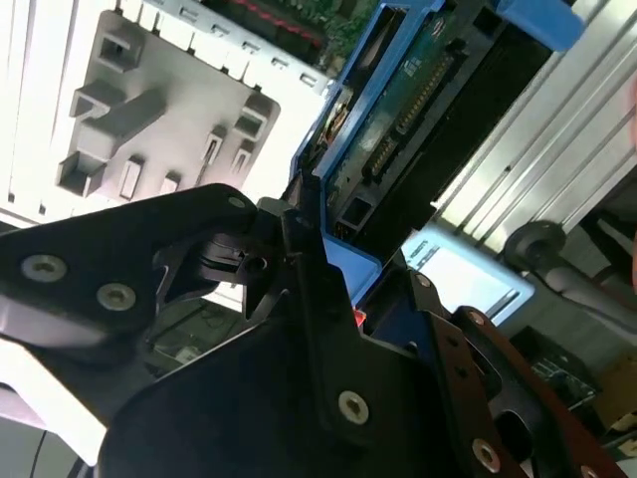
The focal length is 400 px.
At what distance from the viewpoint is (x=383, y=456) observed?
66 millimetres

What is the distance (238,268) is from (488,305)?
1.805ft

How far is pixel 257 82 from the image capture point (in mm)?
443

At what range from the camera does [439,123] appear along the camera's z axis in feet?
0.37

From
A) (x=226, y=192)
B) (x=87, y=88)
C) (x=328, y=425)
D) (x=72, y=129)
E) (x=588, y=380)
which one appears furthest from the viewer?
(x=588, y=380)

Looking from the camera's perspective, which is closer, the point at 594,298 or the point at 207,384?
the point at 207,384

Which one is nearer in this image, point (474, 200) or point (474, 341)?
point (474, 341)

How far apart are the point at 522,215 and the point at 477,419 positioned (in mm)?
523

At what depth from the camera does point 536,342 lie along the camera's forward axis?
1.72 meters

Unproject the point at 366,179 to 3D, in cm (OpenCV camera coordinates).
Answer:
(1.6, -1.8, 12.6)

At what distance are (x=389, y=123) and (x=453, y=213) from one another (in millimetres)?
439

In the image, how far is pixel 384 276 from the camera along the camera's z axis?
0.448 ft

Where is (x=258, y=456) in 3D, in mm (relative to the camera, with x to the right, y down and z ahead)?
(-9, 34, 60)

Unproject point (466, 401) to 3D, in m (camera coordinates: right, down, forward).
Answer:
(0.031, 0.034, 0.081)

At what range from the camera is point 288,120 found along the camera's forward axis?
18.29 inches

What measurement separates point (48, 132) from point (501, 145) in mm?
553

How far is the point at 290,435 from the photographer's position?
65mm

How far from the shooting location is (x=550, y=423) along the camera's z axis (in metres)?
0.09

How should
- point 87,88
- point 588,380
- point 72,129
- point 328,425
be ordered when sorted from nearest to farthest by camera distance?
point 328,425
point 87,88
point 72,129
point 588,380

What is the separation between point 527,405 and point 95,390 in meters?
0.10

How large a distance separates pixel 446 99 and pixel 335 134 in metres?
0.07

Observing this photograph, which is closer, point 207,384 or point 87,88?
point 207,384

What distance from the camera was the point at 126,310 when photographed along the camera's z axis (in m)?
0.07
